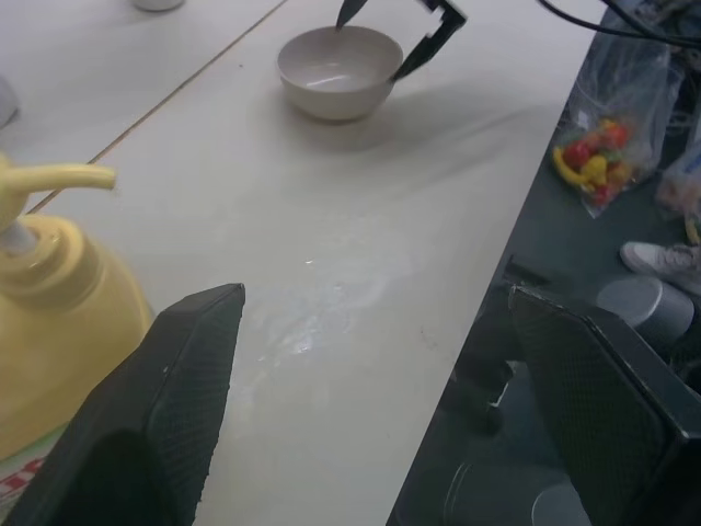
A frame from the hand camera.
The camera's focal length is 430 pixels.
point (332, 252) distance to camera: 36cm
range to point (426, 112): 44cm
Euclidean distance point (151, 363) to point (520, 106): 47cm
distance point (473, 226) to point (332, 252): 13cm
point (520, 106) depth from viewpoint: 45cm
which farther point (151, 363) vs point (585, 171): point (585, 171)
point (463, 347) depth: 33cm
